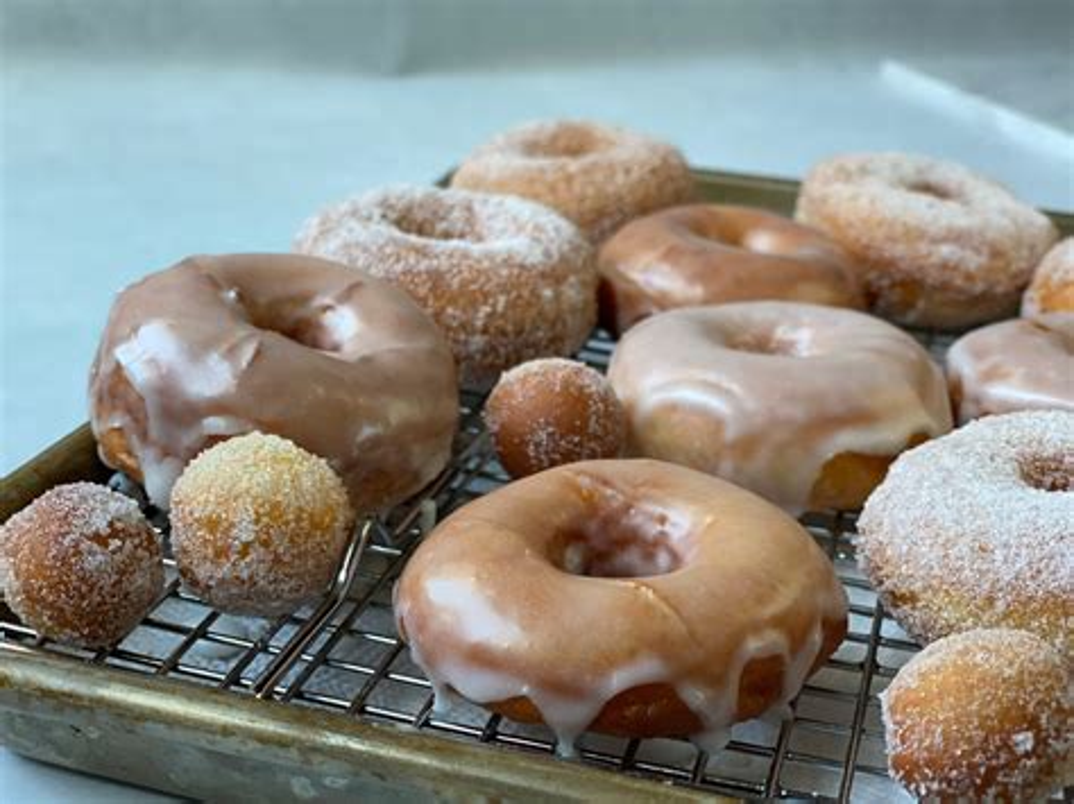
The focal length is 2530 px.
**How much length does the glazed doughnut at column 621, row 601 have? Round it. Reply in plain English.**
I'd put the glazed doughnut at column 621, row 601 at 9 centimeters.

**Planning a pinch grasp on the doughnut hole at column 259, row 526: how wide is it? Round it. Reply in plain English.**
My estimate is 4 centimeters.

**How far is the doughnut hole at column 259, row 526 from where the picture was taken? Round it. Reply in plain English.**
51 centimeters, roughly.

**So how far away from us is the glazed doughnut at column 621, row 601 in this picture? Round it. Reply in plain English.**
Somewhere near 48 centimeters.

